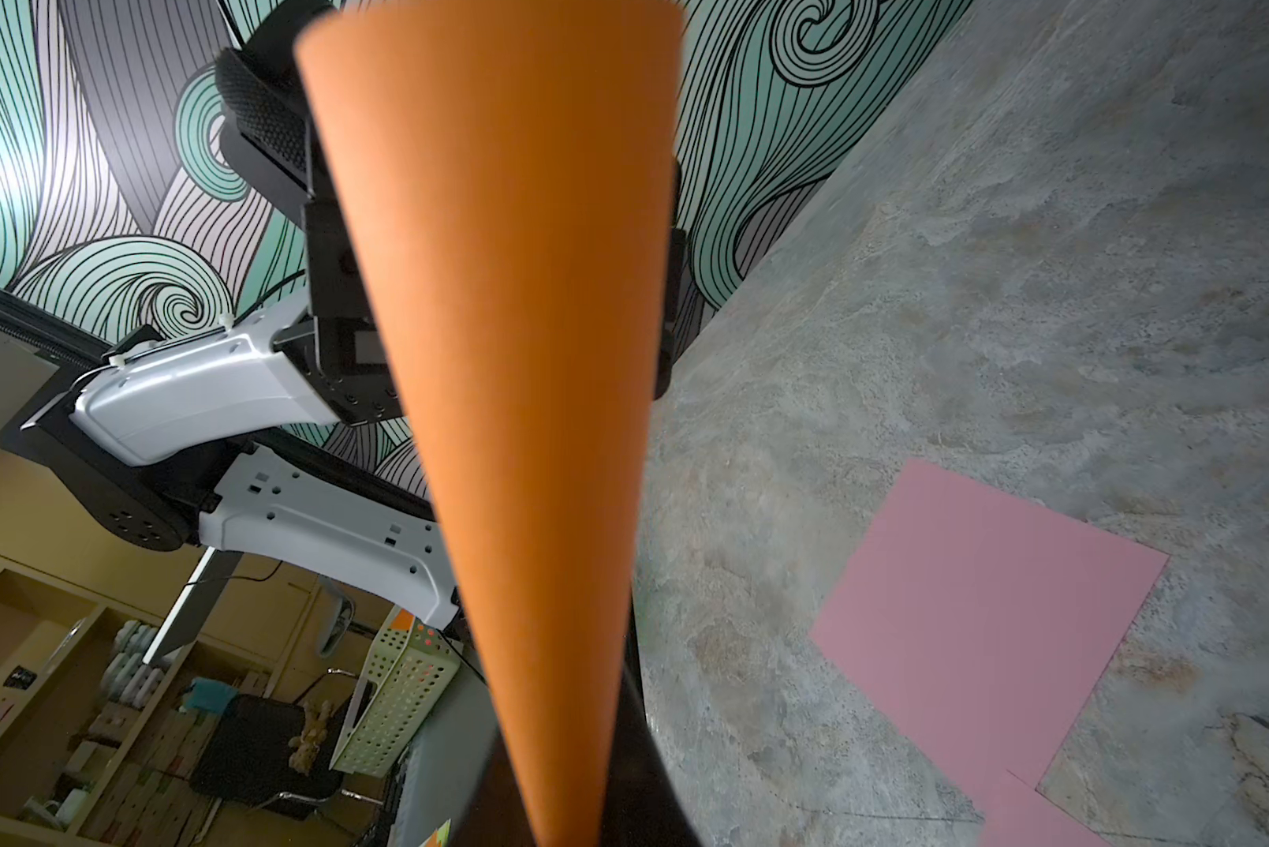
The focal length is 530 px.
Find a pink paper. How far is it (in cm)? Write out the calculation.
Pixel: (984, 601)
Edges: (907, 735), (1040, 506)
Apparent size = √((1040 - 907)² + (735 - 506)²) = 265 px
Real size ≈ 11.7 cm
Depth = focal length × real size / apparent size = 530 × 11.7 / 265 = 23.4 cm
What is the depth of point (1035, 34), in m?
0.389
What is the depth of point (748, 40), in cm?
53.8
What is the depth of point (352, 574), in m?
0.419
